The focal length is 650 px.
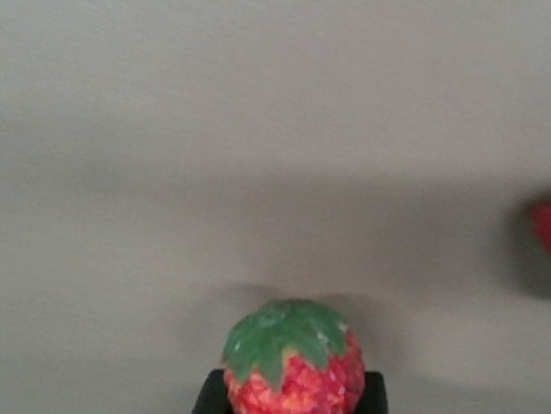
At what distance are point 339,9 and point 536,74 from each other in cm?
4.9

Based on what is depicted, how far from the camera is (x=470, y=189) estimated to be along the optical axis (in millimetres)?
155

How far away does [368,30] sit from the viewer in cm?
14.9

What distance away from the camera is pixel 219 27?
153 millimetres

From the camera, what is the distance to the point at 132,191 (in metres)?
0.165

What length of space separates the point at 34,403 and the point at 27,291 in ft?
0.105

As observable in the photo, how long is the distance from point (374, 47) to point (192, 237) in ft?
0.214

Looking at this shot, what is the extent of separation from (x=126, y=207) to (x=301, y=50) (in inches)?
2.32

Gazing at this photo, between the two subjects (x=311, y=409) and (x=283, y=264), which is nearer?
(x=311, y=409)

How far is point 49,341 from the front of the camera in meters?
0.178

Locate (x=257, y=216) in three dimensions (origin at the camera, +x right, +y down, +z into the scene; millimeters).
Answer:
(-4, 2, 163)

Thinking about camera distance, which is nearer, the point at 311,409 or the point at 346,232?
the point at 311,409

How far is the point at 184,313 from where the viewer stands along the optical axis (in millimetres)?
172

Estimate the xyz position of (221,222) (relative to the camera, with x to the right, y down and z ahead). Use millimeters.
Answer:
(-13, 4, 165)

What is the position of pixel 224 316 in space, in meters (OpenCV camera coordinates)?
(-0.013, 0.028, 0.171)

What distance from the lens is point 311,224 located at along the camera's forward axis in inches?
6.37

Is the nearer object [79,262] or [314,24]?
[314,24]

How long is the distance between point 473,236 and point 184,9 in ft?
0.292

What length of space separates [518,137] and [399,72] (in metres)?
0.033

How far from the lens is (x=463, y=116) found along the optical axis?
15.1 centimetres

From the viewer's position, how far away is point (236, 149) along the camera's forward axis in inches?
6.29
